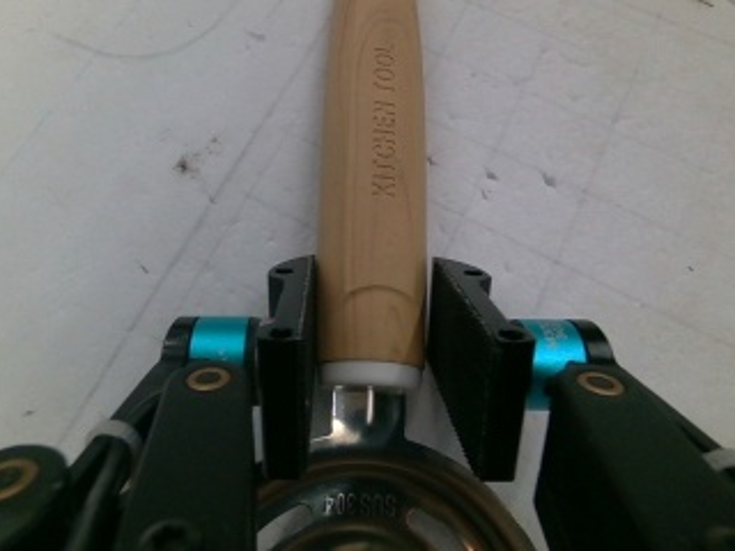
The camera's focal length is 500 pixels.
Query: depth from camera for pixel [58, 398]
A) 10 centimeters B) 17 centimeters C) 28 centimeters
Result: A
Query: camera to pixel [607, 92] distance pls
A) 9 centimeters B) 13 centimeters
Result: B
Query: closer to camera: pixel [593, 65] or pixel [109, 306]?
A) pixel [593, 65] B) pixel [109, 306]
Result: B
